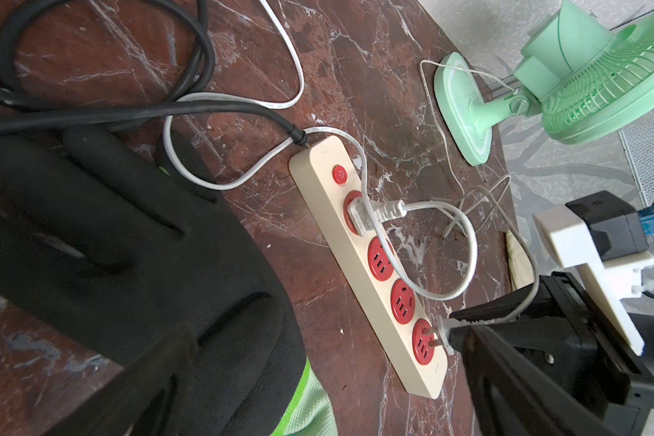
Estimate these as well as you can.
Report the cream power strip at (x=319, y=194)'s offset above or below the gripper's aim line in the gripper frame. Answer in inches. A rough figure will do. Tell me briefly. It's 1 inch down.
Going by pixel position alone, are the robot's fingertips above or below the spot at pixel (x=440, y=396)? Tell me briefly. In the image, the robot's fingertips are above the spot at pixel (x=440, y=396).
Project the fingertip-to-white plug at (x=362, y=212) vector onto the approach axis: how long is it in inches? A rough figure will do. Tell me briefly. I'd say 5 inches.
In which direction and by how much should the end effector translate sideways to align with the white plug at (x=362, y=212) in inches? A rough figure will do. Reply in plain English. 1 inch to the right to line up with the white plug at (x=362, y=212).
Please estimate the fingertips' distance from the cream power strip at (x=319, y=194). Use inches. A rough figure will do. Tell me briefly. It's 6 inches.
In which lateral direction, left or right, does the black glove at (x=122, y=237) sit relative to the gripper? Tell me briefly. Left.
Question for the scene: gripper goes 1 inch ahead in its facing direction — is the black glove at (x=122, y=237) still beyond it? Yes.
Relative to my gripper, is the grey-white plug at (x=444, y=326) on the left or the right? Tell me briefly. Looks like right.
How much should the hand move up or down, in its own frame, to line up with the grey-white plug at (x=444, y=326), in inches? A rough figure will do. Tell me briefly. Move the gripper 5 inches down.
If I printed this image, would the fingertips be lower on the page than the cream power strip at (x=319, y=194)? Yes.
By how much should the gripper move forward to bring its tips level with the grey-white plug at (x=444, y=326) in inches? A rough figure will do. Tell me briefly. 4 inches.
